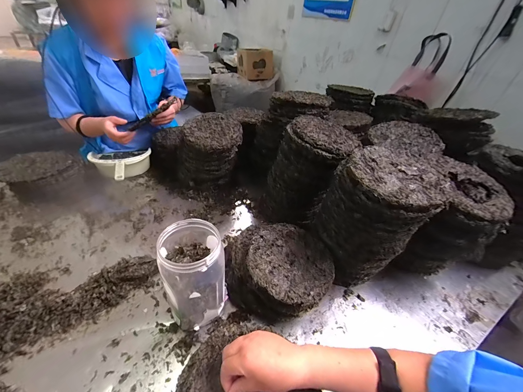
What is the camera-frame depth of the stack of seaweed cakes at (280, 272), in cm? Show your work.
Edges: (226, 273), (335, 273)
True size across the view ≈ 27.0 cm
Size in the image = 335 − 226 = 109 px
Focal length ≈ 230 px
Distance = focal length × true size ÷ size in the image = 230 × 27.0 ÷ 109 = 57.0 cm
